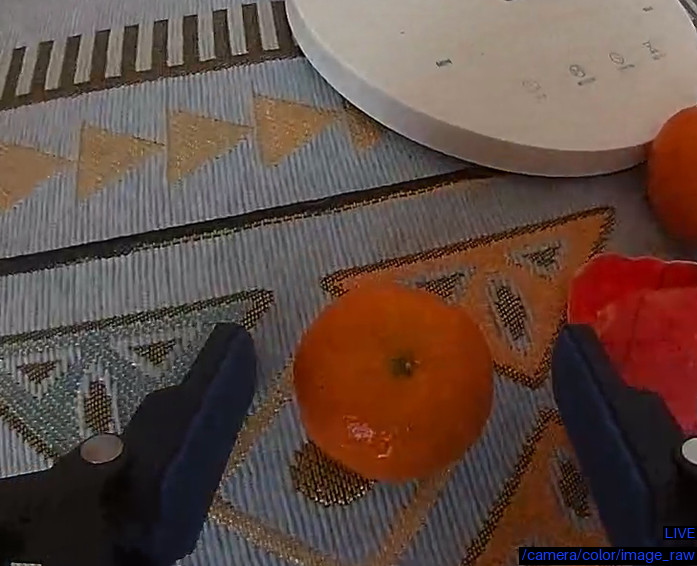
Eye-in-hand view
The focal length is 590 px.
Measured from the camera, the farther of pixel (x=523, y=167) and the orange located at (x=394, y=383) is pixel (x=523, y=167).
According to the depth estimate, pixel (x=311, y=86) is 0.17 metres from the camera.
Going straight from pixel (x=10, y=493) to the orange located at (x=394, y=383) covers 0.07 metres.
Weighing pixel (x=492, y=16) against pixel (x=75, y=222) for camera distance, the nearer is pixel (x=75, y=222).
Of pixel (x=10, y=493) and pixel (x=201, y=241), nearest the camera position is pixel (x=10, y=493).
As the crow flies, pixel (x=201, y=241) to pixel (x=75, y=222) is 0.04 metres.
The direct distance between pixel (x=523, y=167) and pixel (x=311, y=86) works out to 0.07 metres.
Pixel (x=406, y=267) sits 0.15 metres from the camera.
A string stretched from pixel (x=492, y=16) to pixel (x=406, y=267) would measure 0.09 metres.
